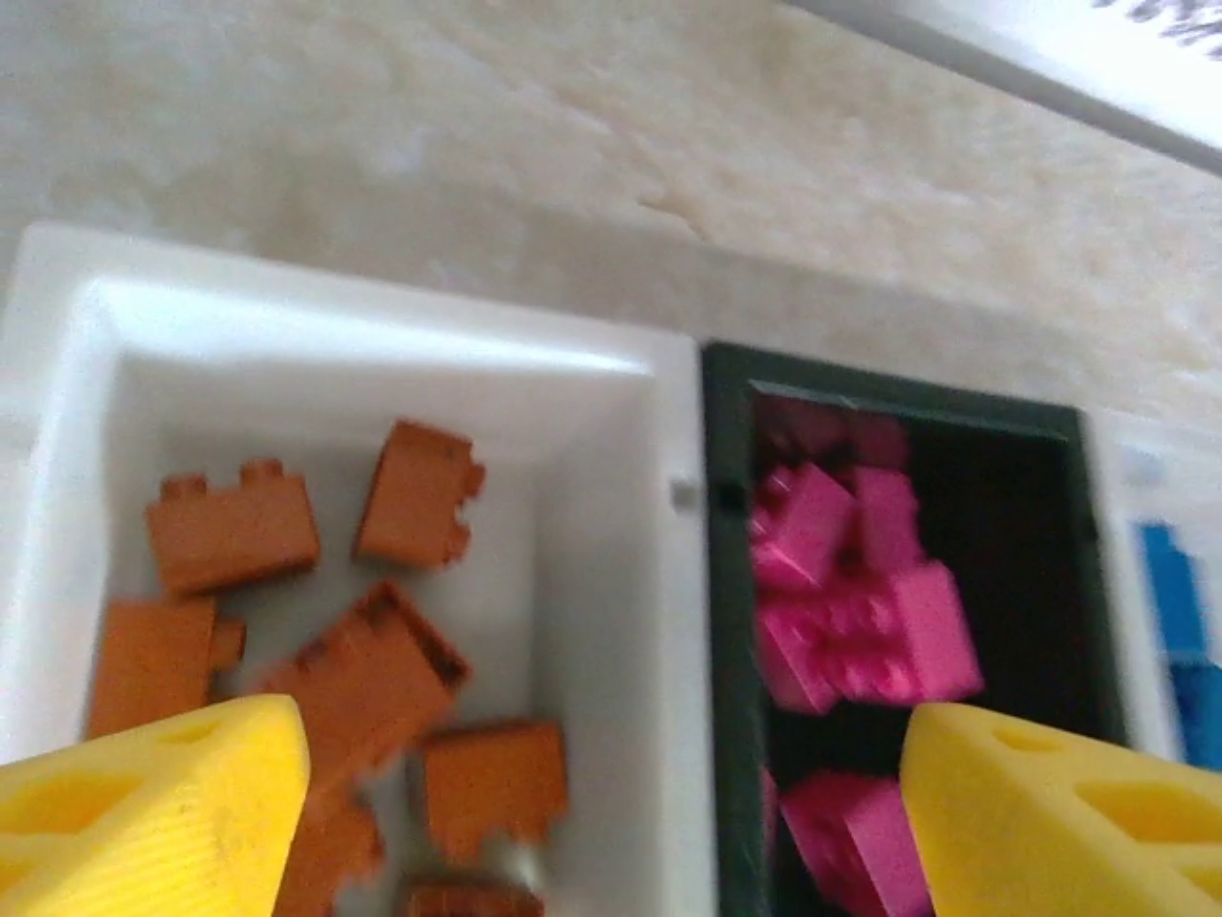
How wide should I open the fingers to get around the orange-brown lego located at (249,533)?
1: 2.0 centimetres
2: 14.6 centimetres
3: 3.9 centimetres
4: 7.6 centimetres
Answer: 1: 2.0 centimetres
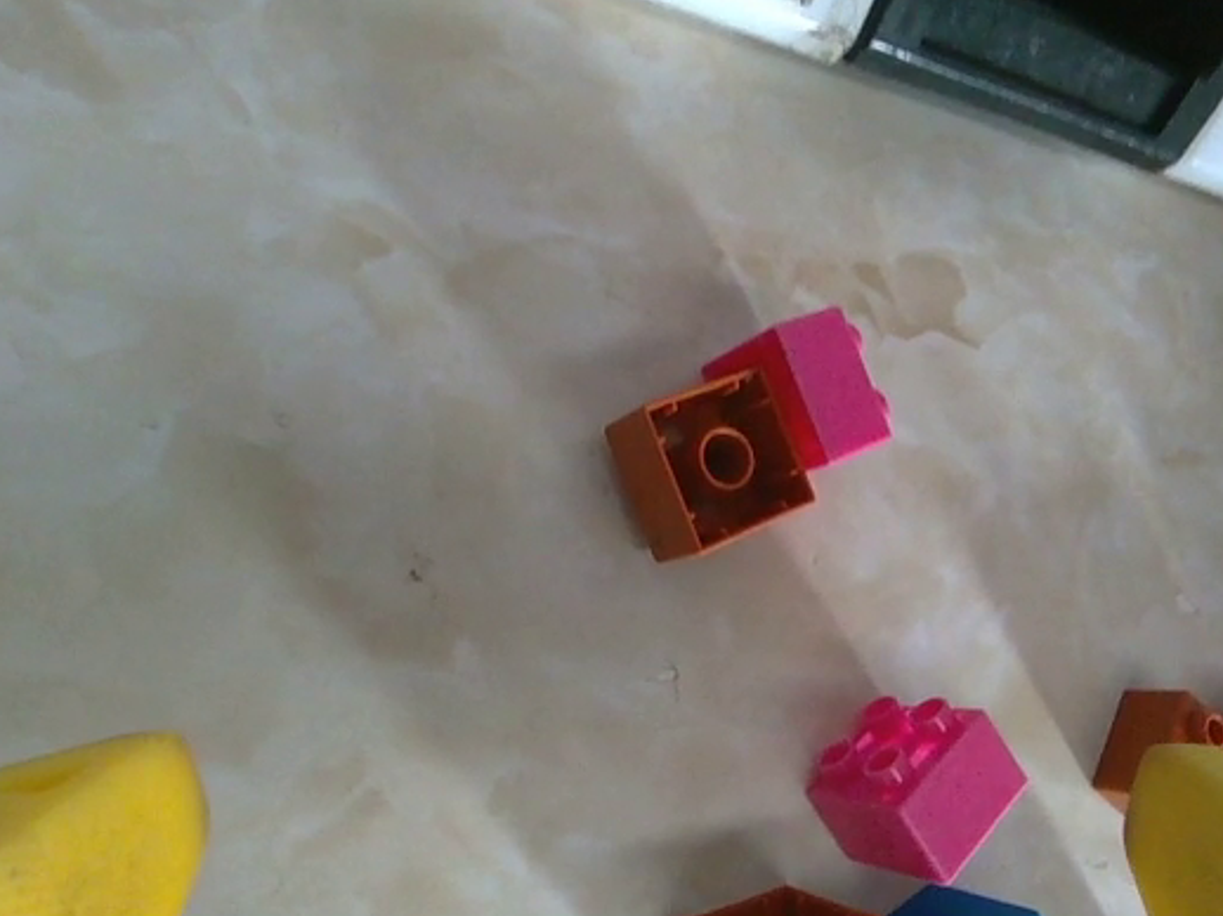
How wide should I open the fingers to get around the pink lego located at (912,794)?
1: 6.2 centimetres
2: 2.1 centimetres
3: 3.6 centimetres
Answer: 3: 3.6 centimetres
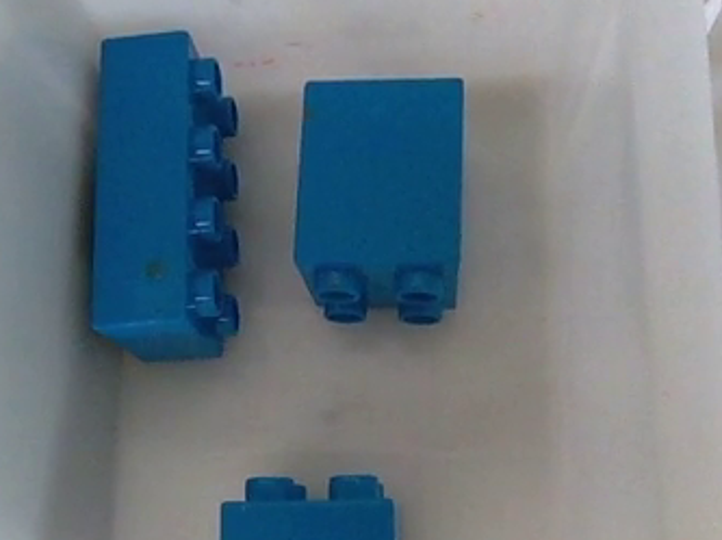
How wide should I open the fingers to get around the blue brick located at (380,213)?
1: 5.3 centimetres
2: 3.1 centimetres
Answer: 2: 3.1 centimetres
